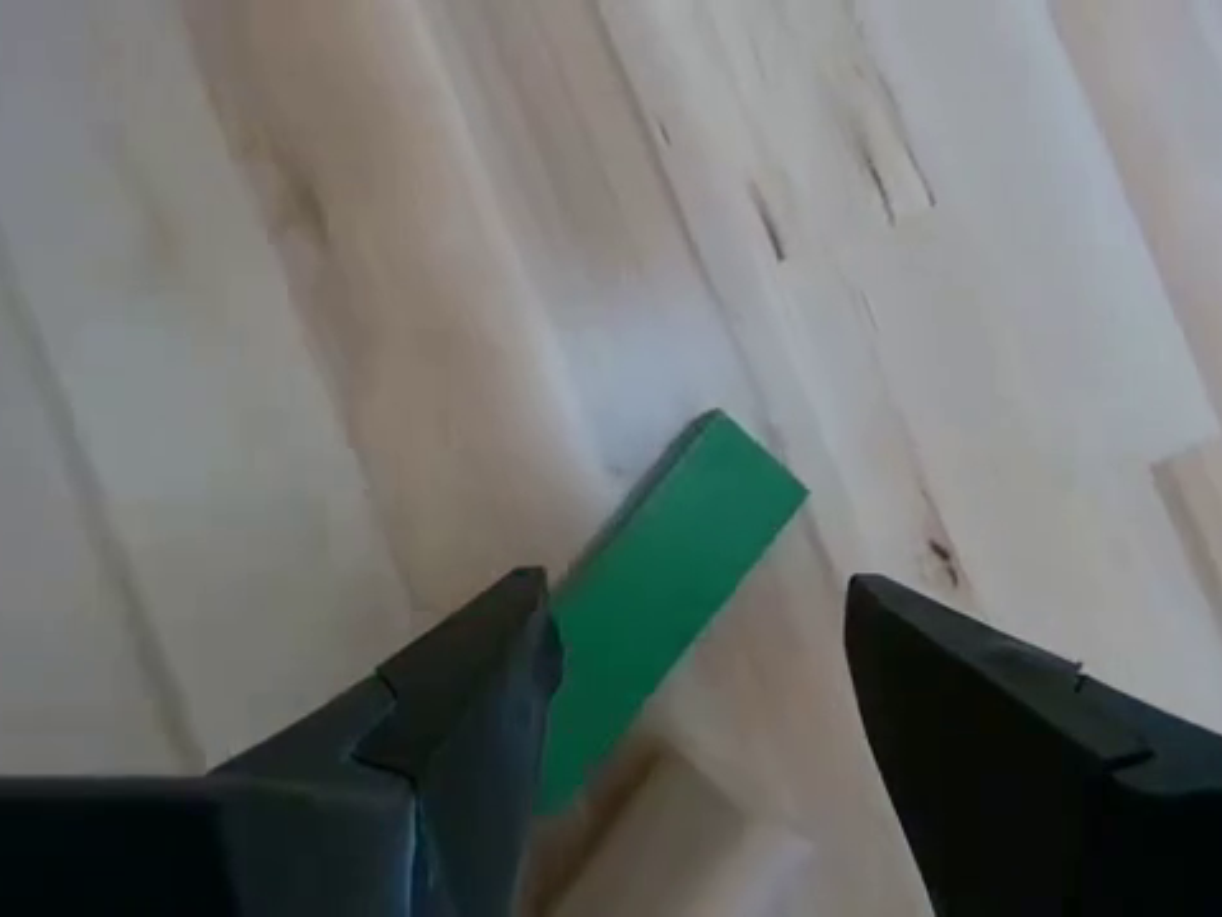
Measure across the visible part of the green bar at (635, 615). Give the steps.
Actual size ≈ 2.5 cm
Opposite edges: (573, 567), (683, 653)
Apparent size = √((683 - 573)² + (653 - 567)²) = 140 px
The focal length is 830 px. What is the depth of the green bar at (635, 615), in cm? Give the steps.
Depth = focal length × actual size / apparent size = 830 × 2.5 / 140 = 14.8 cm
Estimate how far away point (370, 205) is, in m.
0.16
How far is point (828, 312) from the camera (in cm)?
17.1
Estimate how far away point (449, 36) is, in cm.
16.5
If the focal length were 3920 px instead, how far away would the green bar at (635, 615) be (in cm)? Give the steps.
Depth = focal length × actual size / apparent size = 3920 × 2.5 / 140 = 70.0 cm
